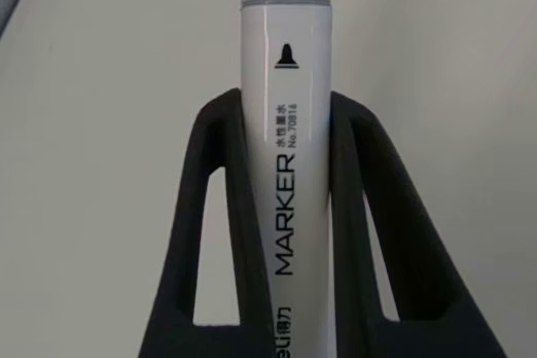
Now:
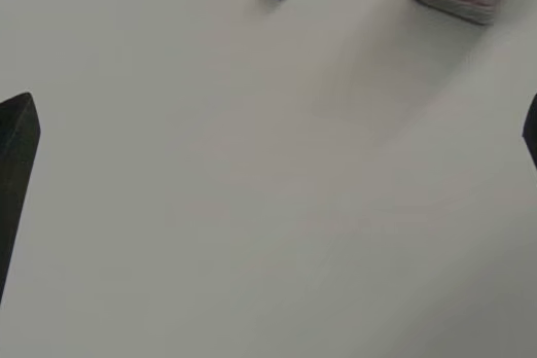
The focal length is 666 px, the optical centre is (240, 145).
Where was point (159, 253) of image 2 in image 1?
out of view
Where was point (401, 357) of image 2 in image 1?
out of view
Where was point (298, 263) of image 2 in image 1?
out of view
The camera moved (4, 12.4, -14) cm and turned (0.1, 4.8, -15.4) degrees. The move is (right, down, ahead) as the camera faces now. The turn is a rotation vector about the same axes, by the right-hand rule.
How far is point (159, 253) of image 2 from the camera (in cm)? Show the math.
Match in image 1: out of view, so can't triangulate
Depth by eye ≈ 33.9 cm
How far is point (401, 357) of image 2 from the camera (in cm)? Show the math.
Match in image 1: out of view, so can't triangulate
Depth by eye ≈ 30.1 cm
